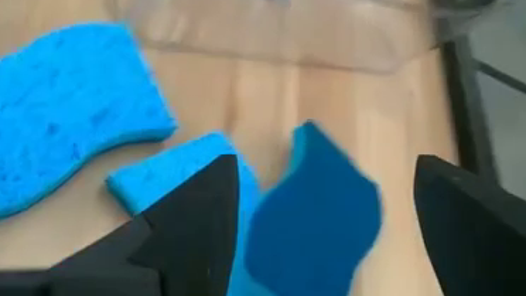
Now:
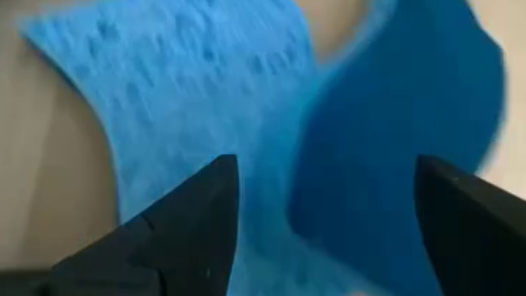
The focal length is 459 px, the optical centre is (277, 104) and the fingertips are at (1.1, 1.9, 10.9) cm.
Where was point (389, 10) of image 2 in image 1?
[298, 163]
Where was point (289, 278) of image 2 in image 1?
out of view
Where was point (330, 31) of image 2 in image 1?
[267, 181]
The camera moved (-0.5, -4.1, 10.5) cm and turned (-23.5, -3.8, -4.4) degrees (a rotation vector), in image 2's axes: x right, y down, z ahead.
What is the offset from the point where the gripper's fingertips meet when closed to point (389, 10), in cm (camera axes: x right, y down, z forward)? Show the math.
In image 1: (298, 163)
Lens distortion: small
Corrected for the turn = (298, 163) rotated by (23.5, 3.8, 4.4) degrees = (333, -26)
Shift in x = 333 - 389 = -56 px
Pixels from centre = 333 - 277 = 56 px
Depth = (focal length * move right - pixels from centre * move ahead) / shift = (459 * (-0.5) - 56 * 10.5) / (-56) = (-229.5 - 588) / (-56) = -817.5 / (-56) = 14.6 cm
Right of the camera = (x - centre x) * depth / focal length = (389 - 277) * 14.6 / 459 = 3.6 cm
Down from the camera = (y - centre y) * depth / focal length = (10 - 104) * 14.6 / 459 = -3.0 cm
From the fingertips = (right, down, depth) - fingertips = (3.6, -3.0, 14.6) - (1.1, 1.9, 10.9) = (2.5, -4.9, 3.7) cm
If I closed now, would that point be between the fingertips? no
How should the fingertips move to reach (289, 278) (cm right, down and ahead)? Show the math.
In image 1: out of view, so can't triangulate
Depth by eye ≈ 13.9 cm
Right of the camera = (x - centre x) * depth / focal length = (289 - 277) * 13.9 / 459 = 0.4 cm
Down from the camera = (y - centre y) * depth / focal length = (278 - 104) * 13.9 / 459 = 5.3 cm
From the fingertips = (right, down, depth) - fingertips = (0.4, 5.3, 13.9) - (1.1, 1.9, 10.9) = (-0.7, 3.4, 3.0) cm
If I closed now, would that point be between the fingertips? no
